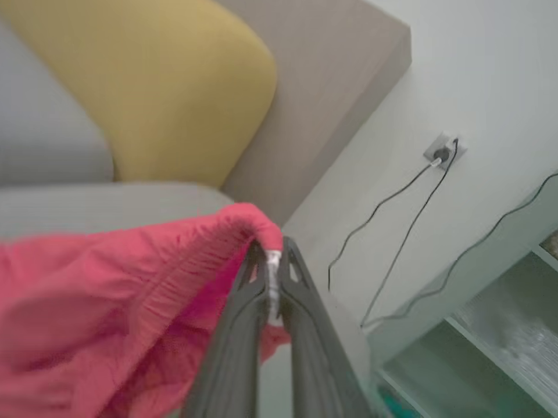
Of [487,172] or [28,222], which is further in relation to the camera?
[487,172]

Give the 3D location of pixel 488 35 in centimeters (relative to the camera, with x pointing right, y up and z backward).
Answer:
(56.2, 46.8, -76.8)

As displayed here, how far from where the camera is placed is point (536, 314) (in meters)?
0.804

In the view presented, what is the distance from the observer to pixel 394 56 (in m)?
0.724

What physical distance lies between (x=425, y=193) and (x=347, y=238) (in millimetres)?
276

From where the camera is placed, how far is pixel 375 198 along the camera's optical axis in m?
0.920

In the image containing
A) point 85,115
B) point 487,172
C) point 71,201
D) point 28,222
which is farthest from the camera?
point 487,172

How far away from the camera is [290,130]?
804 mm

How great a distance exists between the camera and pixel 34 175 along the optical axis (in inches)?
18.68

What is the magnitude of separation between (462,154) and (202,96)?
71.8 centimetres

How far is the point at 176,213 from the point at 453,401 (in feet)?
3.514

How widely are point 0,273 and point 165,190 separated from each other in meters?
0.346

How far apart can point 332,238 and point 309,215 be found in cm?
11.1

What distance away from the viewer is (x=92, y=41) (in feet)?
2.161

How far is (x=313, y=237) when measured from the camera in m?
1.014

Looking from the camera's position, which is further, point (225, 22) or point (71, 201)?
point (225, 22)

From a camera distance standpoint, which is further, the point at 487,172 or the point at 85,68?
the point at 487,172

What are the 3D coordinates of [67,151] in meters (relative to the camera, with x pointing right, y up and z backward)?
(-0.400, 0.109, -0.524)

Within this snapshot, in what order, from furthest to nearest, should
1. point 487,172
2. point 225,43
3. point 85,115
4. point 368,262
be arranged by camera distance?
point 368,262, point 487,172, point 85,115, point 225,43

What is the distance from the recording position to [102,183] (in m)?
0.615

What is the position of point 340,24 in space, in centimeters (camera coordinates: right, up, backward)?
(15.4, 46.3, -72.6)

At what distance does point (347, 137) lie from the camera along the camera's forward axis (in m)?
0.881

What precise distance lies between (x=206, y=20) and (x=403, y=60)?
52.6cm
